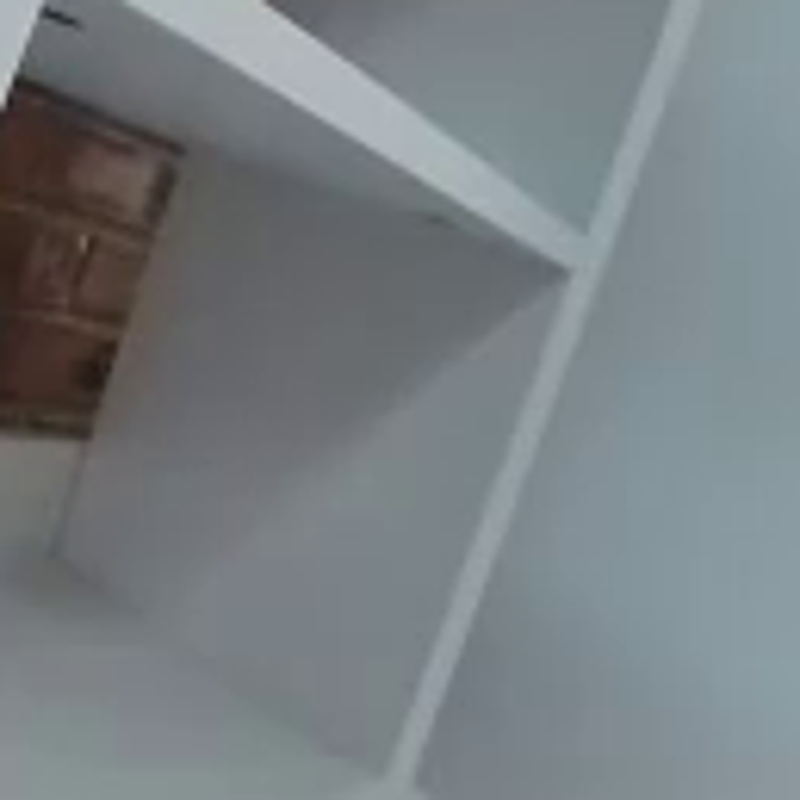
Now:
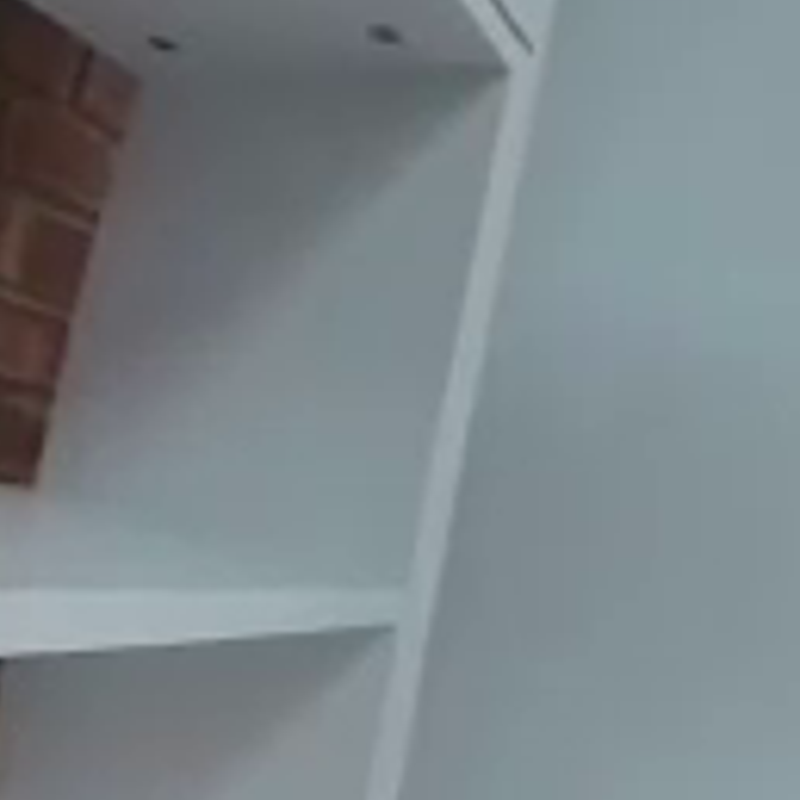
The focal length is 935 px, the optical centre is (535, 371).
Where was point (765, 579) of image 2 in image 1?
out of view
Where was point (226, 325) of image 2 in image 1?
out of view
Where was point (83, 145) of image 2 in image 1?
out of view
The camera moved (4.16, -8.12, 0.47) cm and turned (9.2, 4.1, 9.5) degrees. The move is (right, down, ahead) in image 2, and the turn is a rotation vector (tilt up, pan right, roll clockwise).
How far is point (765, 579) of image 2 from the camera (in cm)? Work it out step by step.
Match in image 1: out of view, so can't triangulate
Depth by eye ≈ 66.0 cm
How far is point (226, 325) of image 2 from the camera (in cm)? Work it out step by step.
Match in image 1: out of view, so can't triangulate
Depth by eye ≈ 43.3 cm
